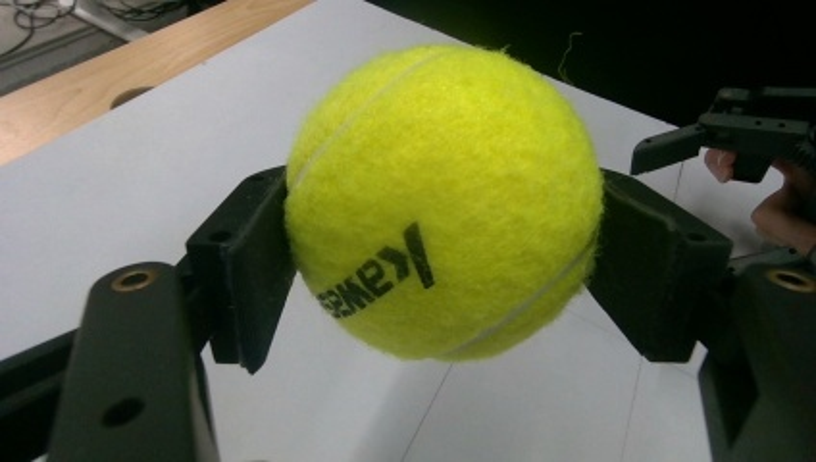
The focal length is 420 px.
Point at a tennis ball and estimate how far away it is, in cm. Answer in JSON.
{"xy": [443, 199], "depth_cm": 7.5}
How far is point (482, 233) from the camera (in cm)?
7.6
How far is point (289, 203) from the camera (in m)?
0.092
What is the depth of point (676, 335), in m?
0.082
